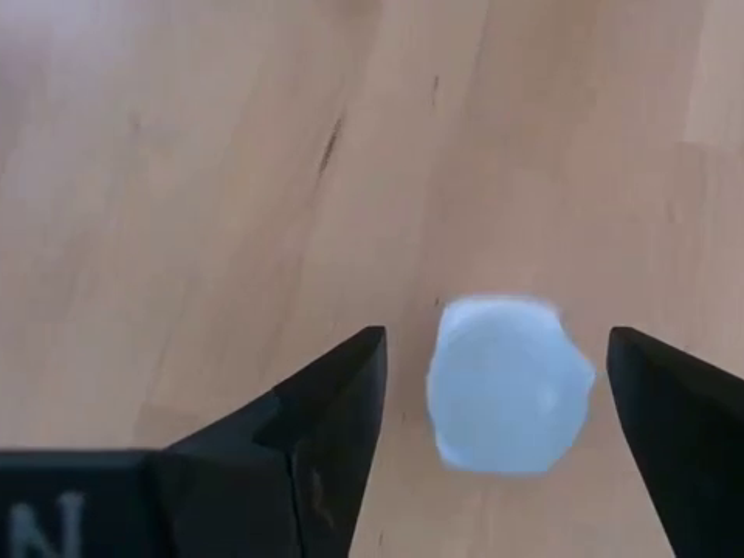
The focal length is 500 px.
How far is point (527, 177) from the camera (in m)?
0.214
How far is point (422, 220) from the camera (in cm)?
21.2
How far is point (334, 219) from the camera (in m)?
0.213
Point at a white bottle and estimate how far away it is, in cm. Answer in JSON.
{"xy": [512, 374], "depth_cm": 11.9}
